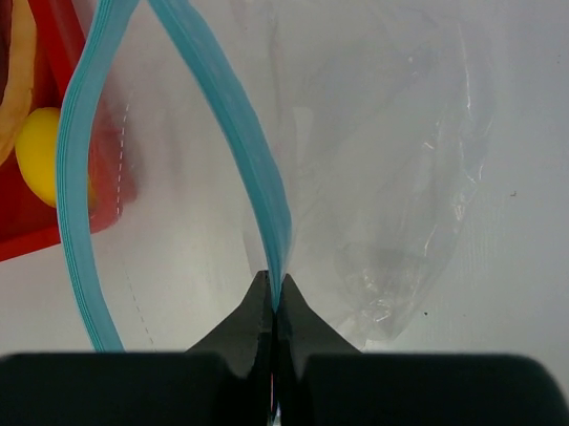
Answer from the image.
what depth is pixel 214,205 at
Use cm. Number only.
36.0
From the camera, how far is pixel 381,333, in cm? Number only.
35.9
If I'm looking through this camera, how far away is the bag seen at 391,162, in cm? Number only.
34.1
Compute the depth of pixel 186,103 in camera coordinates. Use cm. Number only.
35.3
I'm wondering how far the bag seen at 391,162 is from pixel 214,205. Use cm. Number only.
15.4
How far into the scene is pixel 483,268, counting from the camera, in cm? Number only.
34.3
